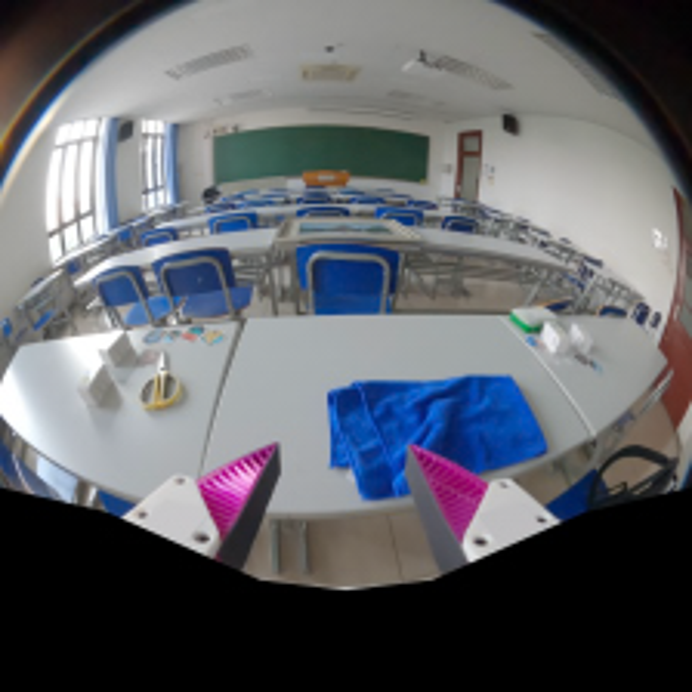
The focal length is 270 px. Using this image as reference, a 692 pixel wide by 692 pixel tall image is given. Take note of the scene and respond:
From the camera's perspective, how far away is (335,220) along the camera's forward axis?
1.37m

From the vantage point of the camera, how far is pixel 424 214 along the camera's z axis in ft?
6.73

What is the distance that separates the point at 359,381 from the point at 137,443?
345 mm

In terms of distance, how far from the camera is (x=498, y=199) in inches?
173.79

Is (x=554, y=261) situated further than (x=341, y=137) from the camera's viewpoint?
No

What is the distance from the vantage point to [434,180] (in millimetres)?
6106

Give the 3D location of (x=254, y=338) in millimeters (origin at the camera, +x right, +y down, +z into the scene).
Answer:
(-174, -13, 495)

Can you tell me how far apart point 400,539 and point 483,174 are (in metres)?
6.67

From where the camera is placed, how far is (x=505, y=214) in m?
4.13

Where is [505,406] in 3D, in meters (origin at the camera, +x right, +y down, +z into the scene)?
(0.241, 0.093, 0.352)

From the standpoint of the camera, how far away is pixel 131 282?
0.91 m

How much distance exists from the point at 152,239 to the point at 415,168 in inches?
261.76

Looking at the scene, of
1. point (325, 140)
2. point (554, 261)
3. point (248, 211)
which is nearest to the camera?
point (554, 261)

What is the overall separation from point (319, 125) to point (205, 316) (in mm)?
6282

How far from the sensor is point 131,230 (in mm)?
2712

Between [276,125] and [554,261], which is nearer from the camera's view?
[554,261]

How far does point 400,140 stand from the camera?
210.41 inches

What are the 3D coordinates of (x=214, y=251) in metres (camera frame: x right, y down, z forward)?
(-0.522, -0.370, 0.937)

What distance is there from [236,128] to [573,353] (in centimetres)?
732.4

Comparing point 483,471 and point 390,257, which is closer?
point 483,471

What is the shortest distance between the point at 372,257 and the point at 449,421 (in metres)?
0.73

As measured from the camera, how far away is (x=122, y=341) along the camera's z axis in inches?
16.45

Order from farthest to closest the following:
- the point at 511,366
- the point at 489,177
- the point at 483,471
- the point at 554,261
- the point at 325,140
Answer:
the point at 325,140, the point at 489,177, the point at 554,261, the point at 511,366, the point at 483,471
